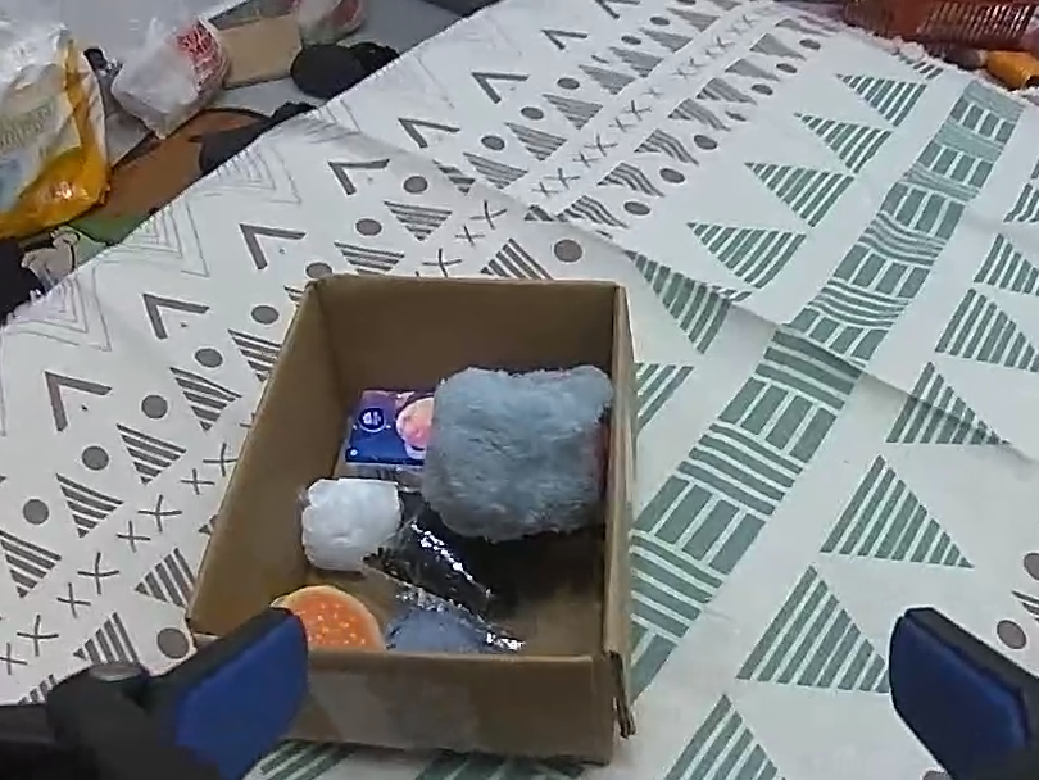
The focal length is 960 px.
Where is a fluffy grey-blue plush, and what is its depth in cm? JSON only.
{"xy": [516, 453], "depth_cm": 35.9}
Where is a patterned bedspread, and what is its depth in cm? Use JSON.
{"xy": [949, 361], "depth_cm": 52.8}
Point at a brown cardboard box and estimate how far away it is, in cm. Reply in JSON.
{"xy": [358, 331], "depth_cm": 45.8}
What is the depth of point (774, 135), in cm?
68.5
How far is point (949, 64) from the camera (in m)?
0.785
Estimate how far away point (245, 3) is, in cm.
152.8
